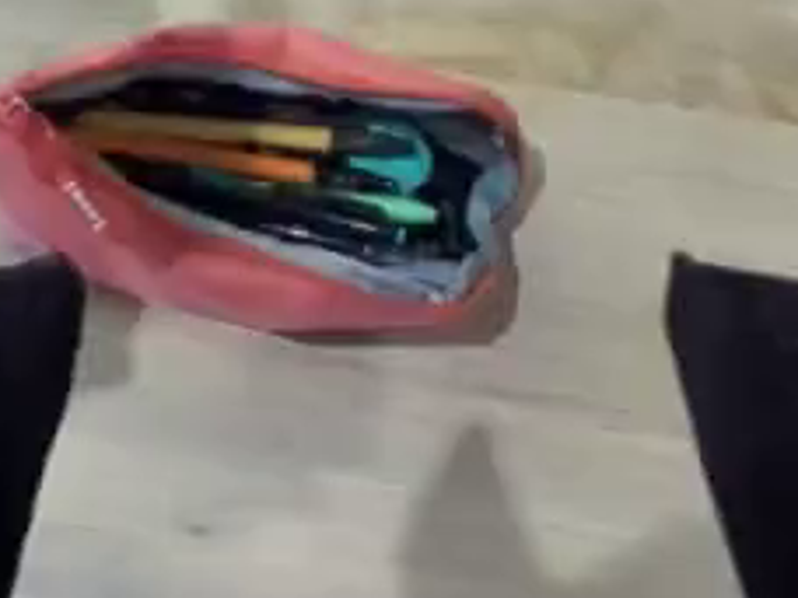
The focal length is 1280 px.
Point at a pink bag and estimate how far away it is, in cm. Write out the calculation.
Pixel: (152, 246)
Endpoints: (216, 317), (269, 25)
Span in the image = sqrt((269 - 216)**2 + (317 - 25)**2) = 297 px
Real span ~ 11.3 cm
Depth = focal length * real span / span in the image = 1280 * 11.3 / 297 = 48.7 cm
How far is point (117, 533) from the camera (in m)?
0.527
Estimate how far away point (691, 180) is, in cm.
53.2
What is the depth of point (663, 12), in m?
0.553
